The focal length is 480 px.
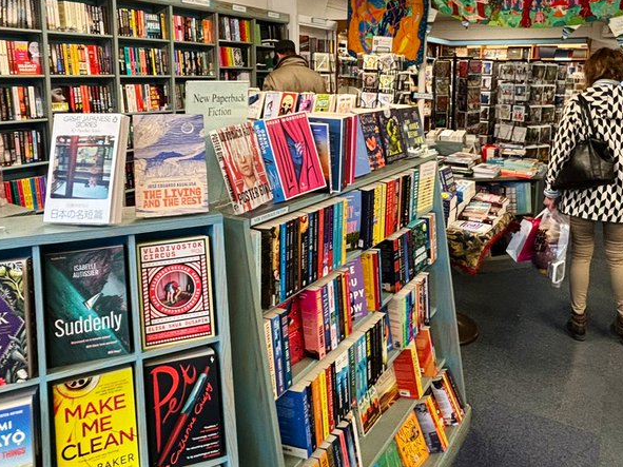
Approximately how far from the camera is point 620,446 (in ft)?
7.81

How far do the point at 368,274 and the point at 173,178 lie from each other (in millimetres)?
913

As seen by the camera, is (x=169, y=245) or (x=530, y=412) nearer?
(x=169, y=245)

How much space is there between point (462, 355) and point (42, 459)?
2484mm

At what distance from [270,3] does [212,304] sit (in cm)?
536

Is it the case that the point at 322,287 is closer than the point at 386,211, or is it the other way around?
the point at 322,287

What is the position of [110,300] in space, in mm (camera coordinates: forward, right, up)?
(1230, -453, -137)

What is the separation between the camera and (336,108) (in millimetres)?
2230

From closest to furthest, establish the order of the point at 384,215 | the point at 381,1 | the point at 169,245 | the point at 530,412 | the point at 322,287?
the point at 169,245 → the point at 322,287 → the point at 384,215 → the point at 530,412 → the point at 381,1

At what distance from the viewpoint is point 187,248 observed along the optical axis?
127 centimetres

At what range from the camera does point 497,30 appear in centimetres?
915

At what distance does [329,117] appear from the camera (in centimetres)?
165

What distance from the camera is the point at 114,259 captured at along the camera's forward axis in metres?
1.22

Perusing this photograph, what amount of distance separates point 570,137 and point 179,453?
2.63 m

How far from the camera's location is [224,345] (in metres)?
1.31

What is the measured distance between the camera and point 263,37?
5.71 meters

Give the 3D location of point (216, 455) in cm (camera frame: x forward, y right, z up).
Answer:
(135, -22, -53)

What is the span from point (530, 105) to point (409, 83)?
8.47 ft

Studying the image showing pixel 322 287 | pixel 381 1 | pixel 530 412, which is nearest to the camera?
pixel 322 287

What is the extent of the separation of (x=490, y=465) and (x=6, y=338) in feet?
6.79

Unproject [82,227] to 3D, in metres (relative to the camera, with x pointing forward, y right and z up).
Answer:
(1.19, -0.51, 0.03)

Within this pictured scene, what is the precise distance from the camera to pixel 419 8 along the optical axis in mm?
4397
